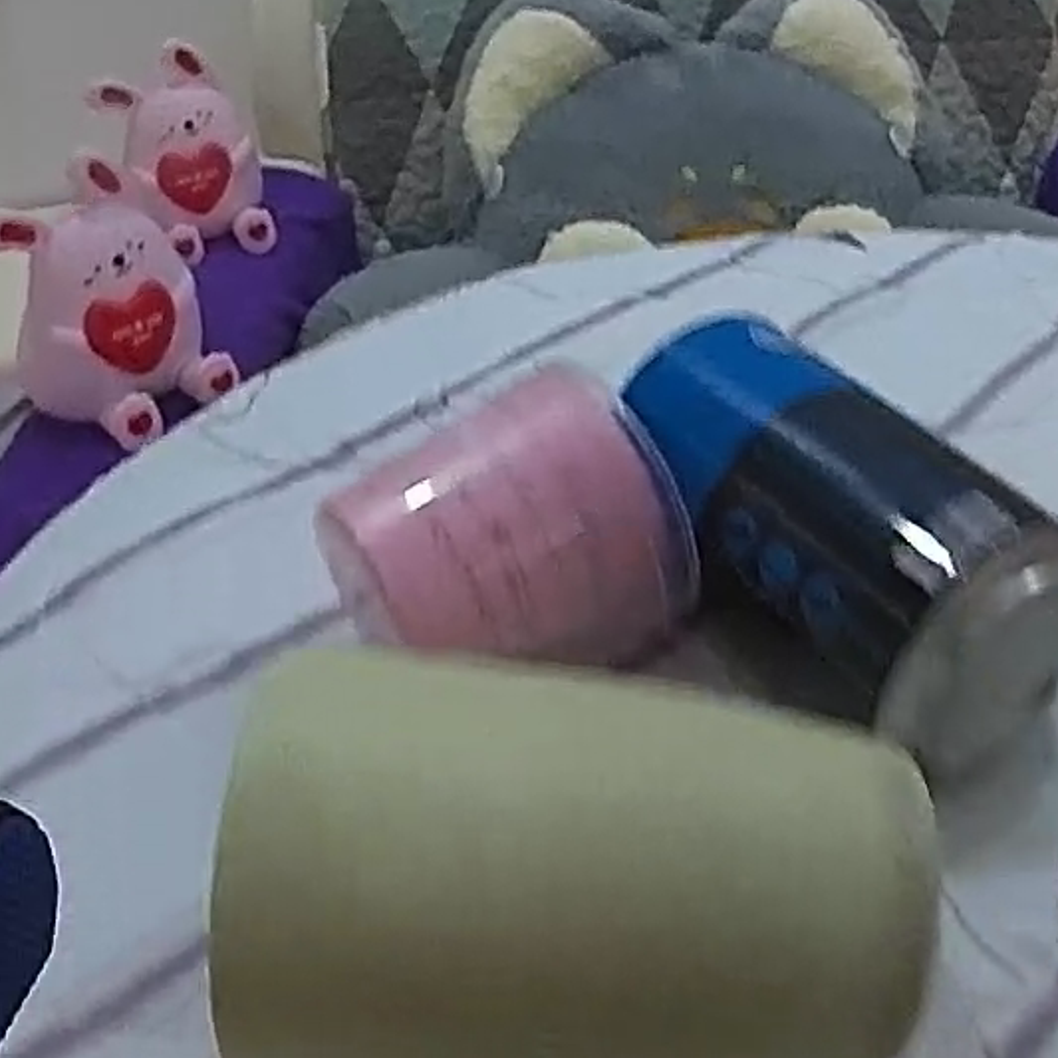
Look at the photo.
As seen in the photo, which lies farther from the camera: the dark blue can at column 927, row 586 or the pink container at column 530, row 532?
pink container
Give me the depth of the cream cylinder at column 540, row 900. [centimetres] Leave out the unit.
16.1
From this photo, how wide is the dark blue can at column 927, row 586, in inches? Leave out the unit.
2.1
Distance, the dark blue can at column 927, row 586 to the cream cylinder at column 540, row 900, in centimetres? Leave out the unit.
10.3
